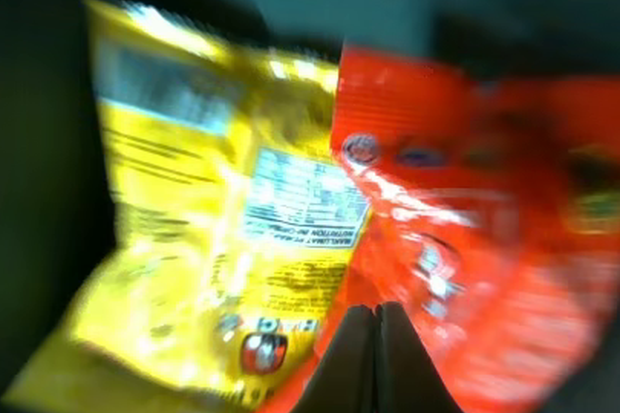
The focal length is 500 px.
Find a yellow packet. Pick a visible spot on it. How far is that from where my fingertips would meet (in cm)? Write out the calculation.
Where the fingertips would meet: pixel (366, 340), depth ≈ 9.5 cm
Yellow packet: pixel (204, 303), depth ≈ 16.6 cm
Ahead = object depth - fingertip depth = 16.6 - 9.5 = 7.1 cm
Right of the fingertips ≈ -5.5 cm
Down from the fingertips ≈ 1.4 cm
Straight-line distance = √(ahead² + right² + down²) = √(7.1² + (-5.5)² + 1.4²) = 9.1 cm
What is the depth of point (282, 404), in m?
0.182
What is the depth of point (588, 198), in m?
0.141
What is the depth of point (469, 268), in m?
0.137
